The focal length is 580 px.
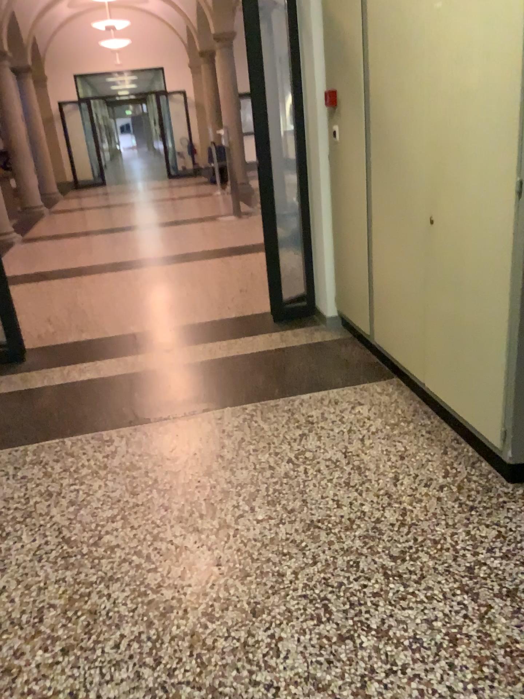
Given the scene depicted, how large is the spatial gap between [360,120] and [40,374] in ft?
8.04

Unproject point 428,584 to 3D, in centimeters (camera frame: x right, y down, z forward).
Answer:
(53, 77, 185)

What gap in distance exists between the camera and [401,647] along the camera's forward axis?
1660mm

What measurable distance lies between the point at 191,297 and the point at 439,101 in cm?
300

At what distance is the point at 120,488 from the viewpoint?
8.22 feet

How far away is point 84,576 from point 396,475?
49.3 inches

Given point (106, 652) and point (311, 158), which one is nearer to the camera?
point (106, 652)

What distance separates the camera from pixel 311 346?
3.75 meters

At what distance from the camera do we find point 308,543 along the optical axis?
2.08 m

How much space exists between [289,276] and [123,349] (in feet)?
4.45

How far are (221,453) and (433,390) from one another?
1.05 meters

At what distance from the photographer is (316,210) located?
3.96 meters

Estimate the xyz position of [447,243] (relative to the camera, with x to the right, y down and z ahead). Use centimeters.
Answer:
(77, -40, 239)

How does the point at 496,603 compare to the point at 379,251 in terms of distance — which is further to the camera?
the point at 379,251

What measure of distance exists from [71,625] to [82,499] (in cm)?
67

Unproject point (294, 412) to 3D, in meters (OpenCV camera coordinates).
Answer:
(0.17, 0.36, 2.97)

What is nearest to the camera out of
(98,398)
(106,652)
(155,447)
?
(106,652)

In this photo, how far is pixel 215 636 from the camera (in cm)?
175

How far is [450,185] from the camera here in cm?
229

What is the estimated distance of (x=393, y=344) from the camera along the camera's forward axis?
322 centimetres

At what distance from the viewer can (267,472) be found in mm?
2516

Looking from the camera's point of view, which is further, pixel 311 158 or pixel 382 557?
pixel 311 158

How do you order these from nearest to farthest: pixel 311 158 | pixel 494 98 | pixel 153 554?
pixel 494 98
pixel 153 554
pixel 311 158
